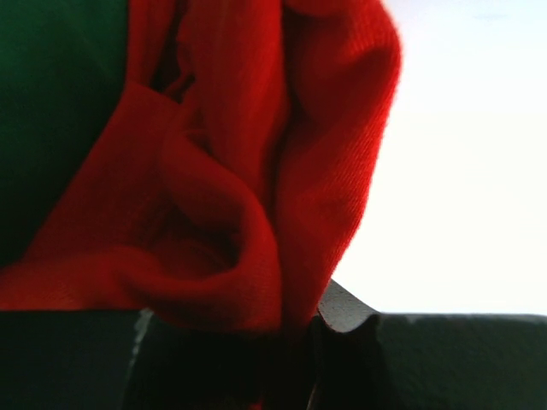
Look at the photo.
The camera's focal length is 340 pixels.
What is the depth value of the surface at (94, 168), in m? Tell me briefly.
The surface at (94, 168) is at a depth of 0.085m.
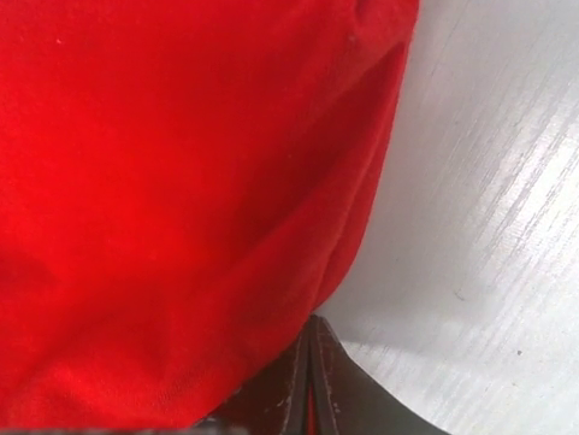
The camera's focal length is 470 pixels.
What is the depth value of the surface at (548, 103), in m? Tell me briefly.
The surface at (548, 103) is at a depth of 0.135m.
